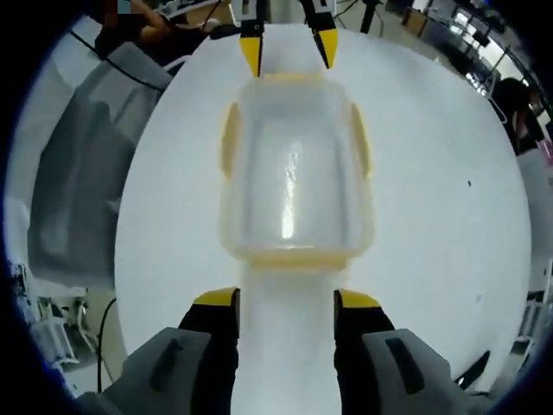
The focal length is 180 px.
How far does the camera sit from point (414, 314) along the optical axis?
0.159m

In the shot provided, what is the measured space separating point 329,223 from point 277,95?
0.645 ft

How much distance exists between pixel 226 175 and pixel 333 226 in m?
0.134

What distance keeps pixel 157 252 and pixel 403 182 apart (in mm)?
322

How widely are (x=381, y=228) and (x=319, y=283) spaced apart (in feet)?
0.301

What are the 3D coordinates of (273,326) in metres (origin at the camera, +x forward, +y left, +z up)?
(0.165, 0.011, -0.122)

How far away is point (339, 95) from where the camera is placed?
0.232 meters

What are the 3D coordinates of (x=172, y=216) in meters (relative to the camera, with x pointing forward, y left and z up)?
(0.195, 0.137, -0.008)

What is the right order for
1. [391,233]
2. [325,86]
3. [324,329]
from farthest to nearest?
1. [325,86]
2. [391,233]
3. [324,329]

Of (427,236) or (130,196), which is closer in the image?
(427,236)

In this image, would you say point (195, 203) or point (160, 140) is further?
point (160, 140)

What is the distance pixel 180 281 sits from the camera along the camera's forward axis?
177 millimetres

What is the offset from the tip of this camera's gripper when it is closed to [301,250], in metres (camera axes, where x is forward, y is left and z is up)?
(0.056, -0.007, 0.014)

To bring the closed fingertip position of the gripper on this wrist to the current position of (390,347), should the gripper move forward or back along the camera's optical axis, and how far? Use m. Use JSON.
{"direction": "back", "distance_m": 0.086}

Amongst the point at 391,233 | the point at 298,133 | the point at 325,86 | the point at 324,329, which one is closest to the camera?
the point at 324,329

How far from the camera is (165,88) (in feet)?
0.897

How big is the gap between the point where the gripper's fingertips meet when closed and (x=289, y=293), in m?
0.055

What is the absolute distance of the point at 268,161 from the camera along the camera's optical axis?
20.7 centimetres

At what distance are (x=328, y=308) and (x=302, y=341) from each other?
4.8 cm

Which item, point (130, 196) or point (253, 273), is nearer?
point (253, 273)

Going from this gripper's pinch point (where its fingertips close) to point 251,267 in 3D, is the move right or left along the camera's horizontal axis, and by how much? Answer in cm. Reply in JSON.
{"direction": "left", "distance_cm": 4.5}

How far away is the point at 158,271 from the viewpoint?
0.587 feet

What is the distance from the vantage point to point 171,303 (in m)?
0.170

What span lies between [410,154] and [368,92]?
127 mm

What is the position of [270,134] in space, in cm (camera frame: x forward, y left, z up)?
(21.6, 1.8, 9.4)

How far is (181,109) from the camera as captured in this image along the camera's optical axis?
0.777 ft

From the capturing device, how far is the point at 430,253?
0.577ft
